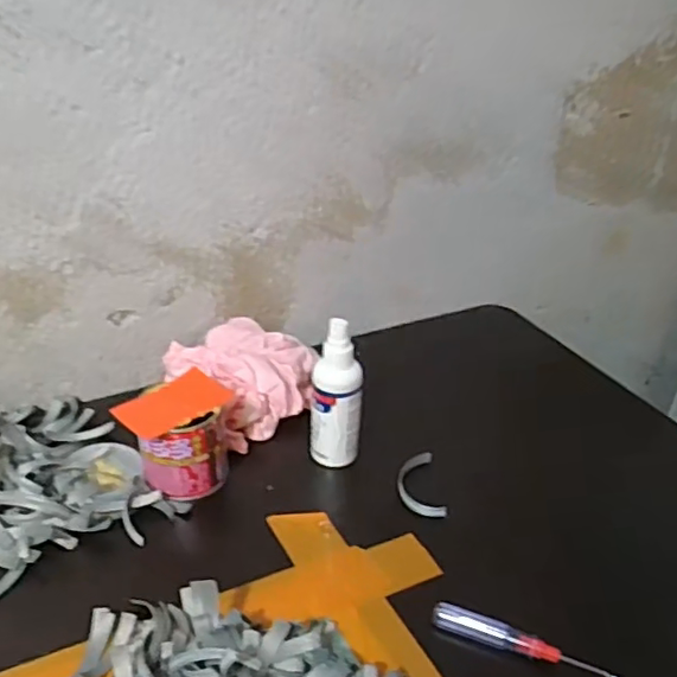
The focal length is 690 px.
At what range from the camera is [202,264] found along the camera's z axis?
0.639m

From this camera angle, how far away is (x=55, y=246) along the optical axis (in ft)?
1.861

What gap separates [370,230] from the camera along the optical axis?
71.5 cm

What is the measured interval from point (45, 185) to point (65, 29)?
11.1cm

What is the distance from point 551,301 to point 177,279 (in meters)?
0.487

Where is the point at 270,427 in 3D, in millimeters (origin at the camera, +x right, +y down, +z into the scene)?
(-59, 79, 601)

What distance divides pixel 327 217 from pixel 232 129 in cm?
13.1

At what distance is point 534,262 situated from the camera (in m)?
0.847

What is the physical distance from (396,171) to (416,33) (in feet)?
0.398

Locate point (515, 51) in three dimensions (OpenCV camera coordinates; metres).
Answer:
(0.173, -0.278, 0.696)

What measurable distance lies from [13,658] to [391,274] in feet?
1.655

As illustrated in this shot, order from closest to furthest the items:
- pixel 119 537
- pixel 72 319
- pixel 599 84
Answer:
pixel 119 537
pixel 72 319
pixel 599 84

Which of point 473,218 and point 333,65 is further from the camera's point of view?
point 473,218

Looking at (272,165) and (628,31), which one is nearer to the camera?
(272,165)

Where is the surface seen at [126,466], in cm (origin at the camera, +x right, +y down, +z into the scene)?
(-16.8, 10.2, 54.2)

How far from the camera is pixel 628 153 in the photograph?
2.728 ft

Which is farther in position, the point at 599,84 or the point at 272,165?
the point at 599,84

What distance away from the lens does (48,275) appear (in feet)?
1.886

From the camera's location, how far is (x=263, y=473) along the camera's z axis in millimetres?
600

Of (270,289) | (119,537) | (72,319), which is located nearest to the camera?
(119,537)

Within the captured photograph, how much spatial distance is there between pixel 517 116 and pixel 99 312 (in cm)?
46.0

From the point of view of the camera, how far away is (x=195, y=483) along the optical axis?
526 mm

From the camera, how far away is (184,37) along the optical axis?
54.8 cm
